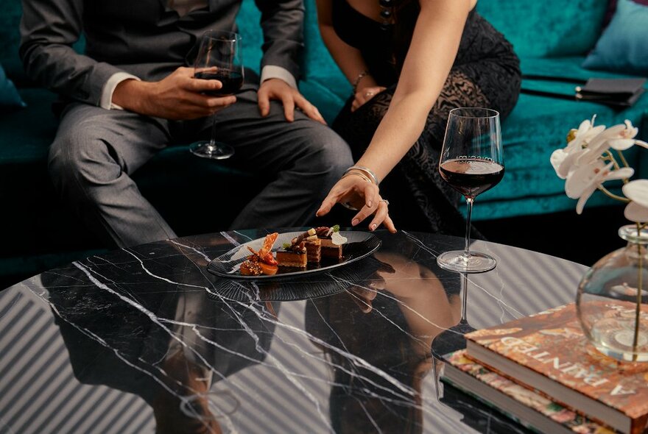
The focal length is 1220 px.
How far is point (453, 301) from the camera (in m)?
1.544
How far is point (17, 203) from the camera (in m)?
2.263
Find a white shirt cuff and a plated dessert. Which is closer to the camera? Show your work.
White shirt cuff: at (111, 89), depth ~ 220.4 cm
Plated dessert: at (294, 251), depth ~ 161.8 cm
Comparison: 161.8 < 220.4
Closer: plated dessert
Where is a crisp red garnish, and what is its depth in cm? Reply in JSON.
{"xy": [265, 254], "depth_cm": 160.0}
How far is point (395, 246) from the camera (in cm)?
170.4
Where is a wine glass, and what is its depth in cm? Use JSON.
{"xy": [470, 173], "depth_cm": 157.6}
